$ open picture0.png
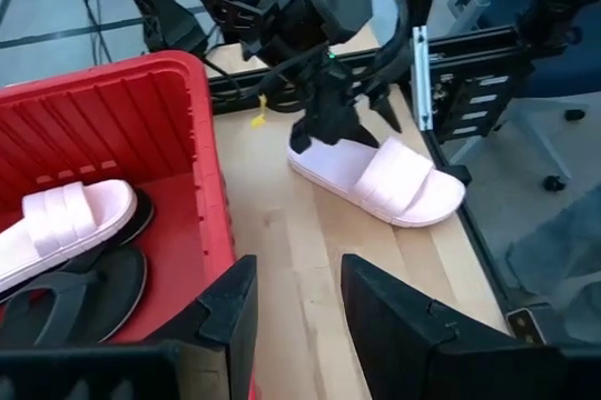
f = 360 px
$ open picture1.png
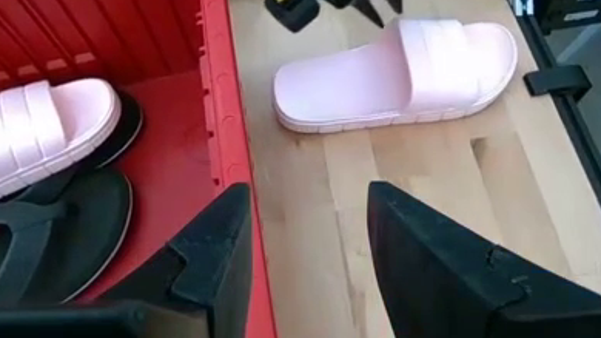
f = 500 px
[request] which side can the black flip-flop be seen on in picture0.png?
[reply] left
